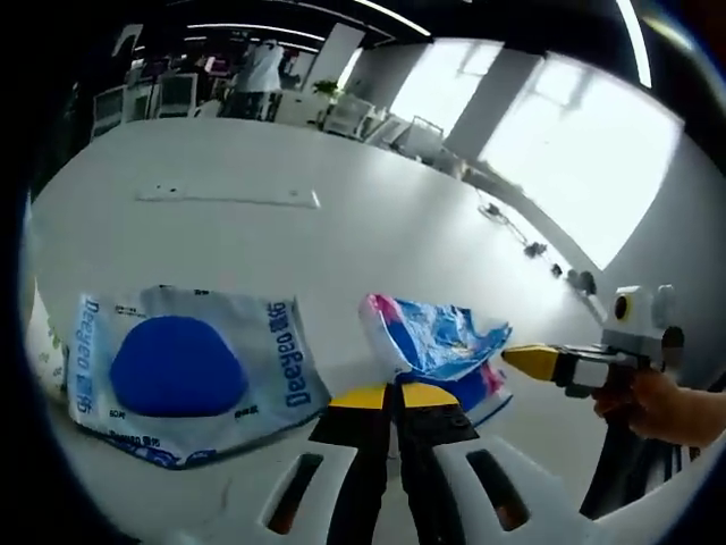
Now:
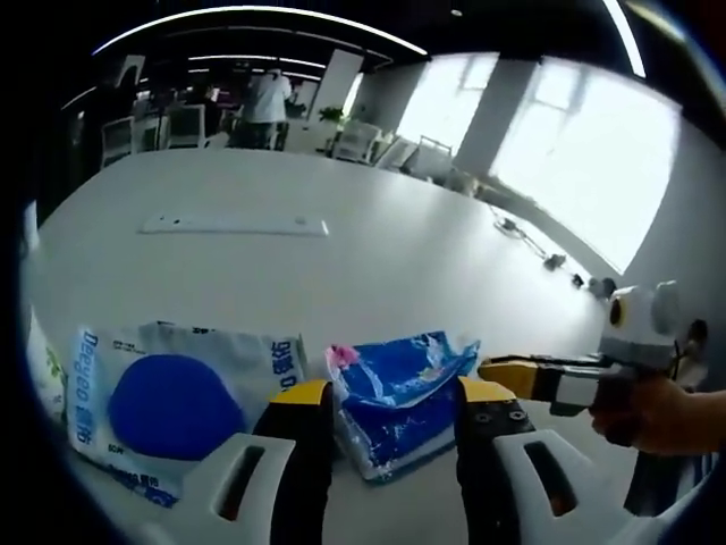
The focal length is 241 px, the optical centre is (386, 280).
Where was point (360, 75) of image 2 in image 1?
[359, 50]
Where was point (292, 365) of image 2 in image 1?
[287, 323]
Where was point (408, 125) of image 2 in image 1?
[402, 104]
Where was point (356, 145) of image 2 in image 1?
[348, 120]
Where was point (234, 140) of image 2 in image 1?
[225, 109]
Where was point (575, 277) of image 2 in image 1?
[554, 267]
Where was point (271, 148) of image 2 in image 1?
[262, 118]
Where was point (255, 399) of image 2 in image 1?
[254, 354]
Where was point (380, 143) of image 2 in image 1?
[372, 119]
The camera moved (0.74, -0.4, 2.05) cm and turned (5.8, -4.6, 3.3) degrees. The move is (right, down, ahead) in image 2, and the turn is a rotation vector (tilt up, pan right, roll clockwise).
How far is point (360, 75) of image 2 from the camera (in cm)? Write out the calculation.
Same point in image 1: (359, 50)
Lens distortion: too large to triangulate
Estimated depth ~ 406.3 cm
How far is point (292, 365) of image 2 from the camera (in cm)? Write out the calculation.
Same point in image 1: (287, 323)
Lens distortion: too large to triangulate
Estimated depth ~ 15.2 cm
